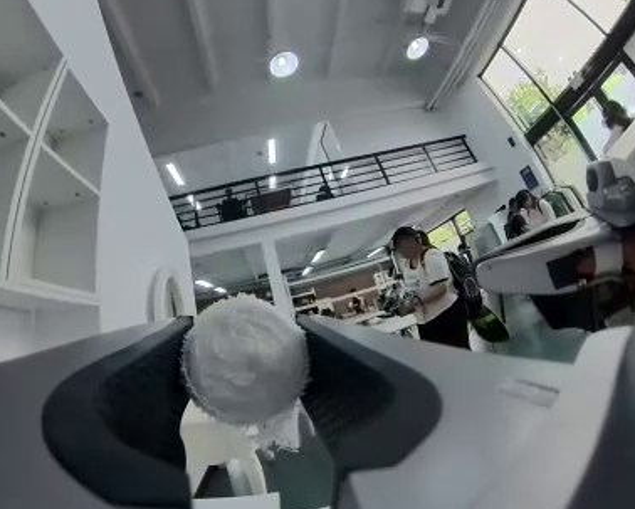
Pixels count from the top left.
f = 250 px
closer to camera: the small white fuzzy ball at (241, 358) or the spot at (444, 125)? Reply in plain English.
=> the small white fuzzy ball at (241, 358)
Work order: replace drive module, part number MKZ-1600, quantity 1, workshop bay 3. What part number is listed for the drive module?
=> The part number listed is MKZ-1600.
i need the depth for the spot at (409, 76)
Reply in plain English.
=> Depth: 18.0 ft.
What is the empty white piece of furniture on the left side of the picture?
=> A shelving unit
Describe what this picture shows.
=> A gripper holds a round, whitish, rough-edged object in a bright, high-ceilinged room with a railed upper level and a few people in the background.
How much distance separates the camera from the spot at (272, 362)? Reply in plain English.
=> It's about 0.3 ft away.
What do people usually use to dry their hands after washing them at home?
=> A towel
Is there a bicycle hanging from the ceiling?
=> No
